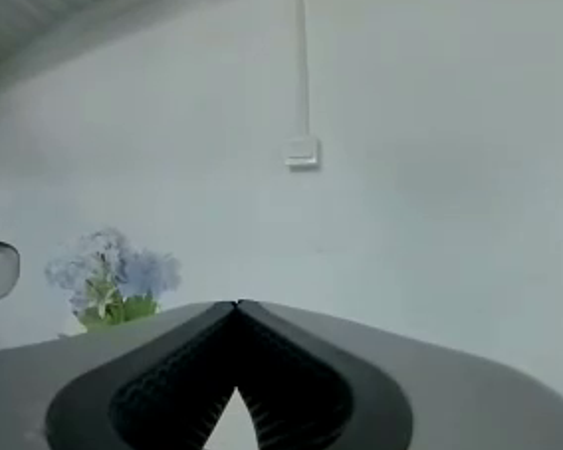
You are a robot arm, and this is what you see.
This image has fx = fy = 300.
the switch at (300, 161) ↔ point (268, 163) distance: 10.1 cm
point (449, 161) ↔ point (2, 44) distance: 335.0 cm
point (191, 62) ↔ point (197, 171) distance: 46.9 cm
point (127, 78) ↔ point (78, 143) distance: 40.0 cm
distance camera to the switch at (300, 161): 82.7 cm
